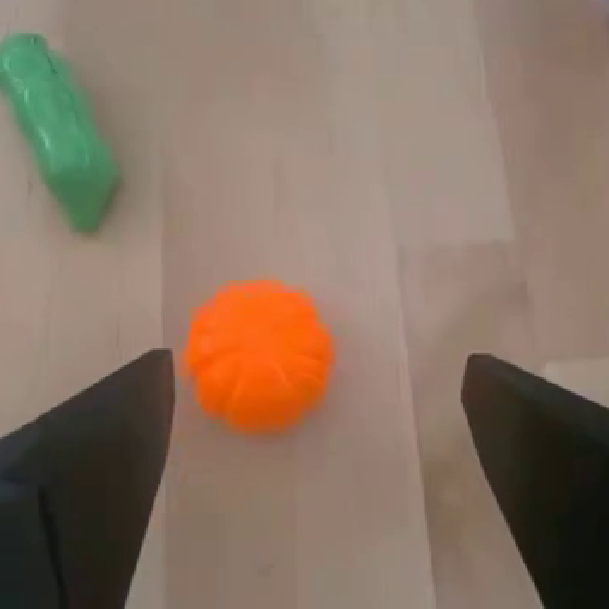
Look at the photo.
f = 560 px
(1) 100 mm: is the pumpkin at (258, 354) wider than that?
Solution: no
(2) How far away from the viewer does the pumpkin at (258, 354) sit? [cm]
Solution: 17.9 cm
